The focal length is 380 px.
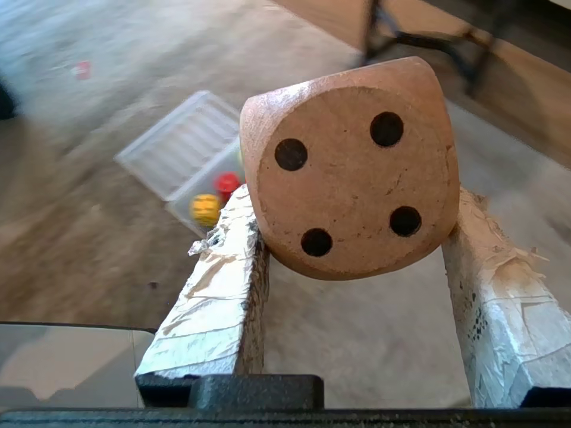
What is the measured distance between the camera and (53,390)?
476mm

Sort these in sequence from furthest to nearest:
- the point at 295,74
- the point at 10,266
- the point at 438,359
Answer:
the point at 295,74 > the point at 10,266 > the point at 438,359

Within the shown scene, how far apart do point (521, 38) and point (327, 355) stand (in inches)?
40.22

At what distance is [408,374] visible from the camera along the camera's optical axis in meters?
0.666

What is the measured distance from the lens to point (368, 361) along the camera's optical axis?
68.3 cm

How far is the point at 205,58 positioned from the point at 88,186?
454 mm

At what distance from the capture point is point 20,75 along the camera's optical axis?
108.9 cm

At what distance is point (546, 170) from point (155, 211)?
35.08 inches

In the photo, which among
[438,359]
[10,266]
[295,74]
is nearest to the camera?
[438,359]

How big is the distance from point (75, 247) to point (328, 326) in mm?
551

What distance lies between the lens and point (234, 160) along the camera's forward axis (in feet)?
2.963

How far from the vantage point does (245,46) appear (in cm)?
107.9

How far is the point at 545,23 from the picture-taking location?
1.052 metres

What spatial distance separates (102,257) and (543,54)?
4.028 feet

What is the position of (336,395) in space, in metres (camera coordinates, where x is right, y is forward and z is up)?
(0.090, 0.664, -0.320)

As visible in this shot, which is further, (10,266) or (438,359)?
(10,266)

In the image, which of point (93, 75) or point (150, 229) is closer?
point (150, 229)

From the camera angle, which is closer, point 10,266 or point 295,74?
point 10,266

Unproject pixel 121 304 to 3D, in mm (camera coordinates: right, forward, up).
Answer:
(-317, 778, -177)

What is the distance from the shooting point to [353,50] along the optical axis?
3.428 ft

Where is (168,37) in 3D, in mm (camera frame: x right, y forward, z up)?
(-329, 1118, 497)

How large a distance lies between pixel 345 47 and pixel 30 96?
83.4cm

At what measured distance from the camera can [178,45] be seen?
3.606 ft
